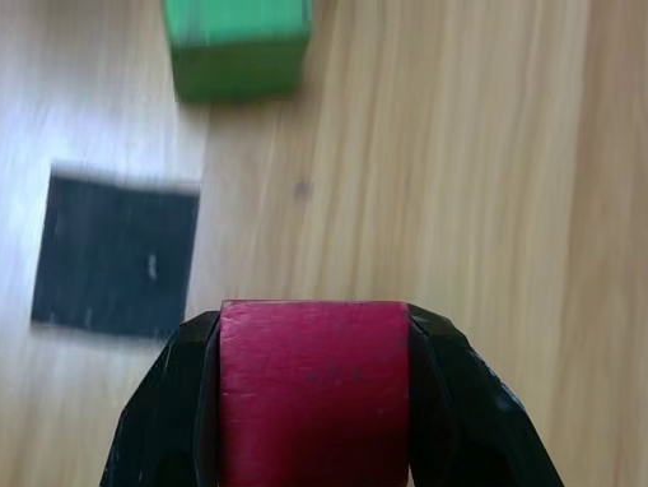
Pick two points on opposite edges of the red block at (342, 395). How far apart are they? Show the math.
Real size ≈ 3.9 cm
Edges: (222, 395), (408, 395)
Apparent size = 408 - 222 = 186 px
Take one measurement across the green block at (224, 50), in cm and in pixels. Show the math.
Real size ≈ 3.9 cm
Edges: (171, 50), (304, 50)
Apparent size = 304 - 171 = 133 px
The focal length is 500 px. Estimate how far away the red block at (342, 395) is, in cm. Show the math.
Depth = focal length * real size / apparent size = 500 * 3.9 / 186 = 10.5 cm
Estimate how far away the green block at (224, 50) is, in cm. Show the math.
Depth = focal length * real size / apparent size = 500 * 3.9 / 133 = 14.7 cm
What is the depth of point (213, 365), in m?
0.102
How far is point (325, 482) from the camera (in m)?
0.105
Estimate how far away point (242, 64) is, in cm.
14.9
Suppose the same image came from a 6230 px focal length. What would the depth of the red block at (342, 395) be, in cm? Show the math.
Depth = focal length * real size / apparent size = 6230 * 3.9 / 186 = 130.6 cm
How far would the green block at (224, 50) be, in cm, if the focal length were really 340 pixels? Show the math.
Depth = focal length * real size / apparent size = 340 * 3.9 / 133 = 10.0 cm
